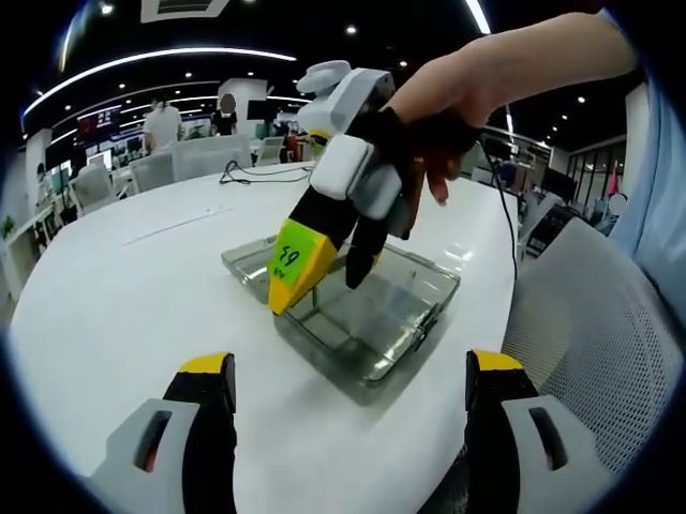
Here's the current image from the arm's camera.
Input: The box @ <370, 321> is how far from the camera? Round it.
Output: 22 cm
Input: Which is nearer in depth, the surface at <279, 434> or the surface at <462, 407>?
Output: the surface at <279, 434>
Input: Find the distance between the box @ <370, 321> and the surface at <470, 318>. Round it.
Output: 12 cm
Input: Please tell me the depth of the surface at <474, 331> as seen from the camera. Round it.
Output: 22 cm
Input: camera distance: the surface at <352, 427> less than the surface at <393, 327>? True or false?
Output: true
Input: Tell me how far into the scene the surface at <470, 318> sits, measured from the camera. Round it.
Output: 23 cm
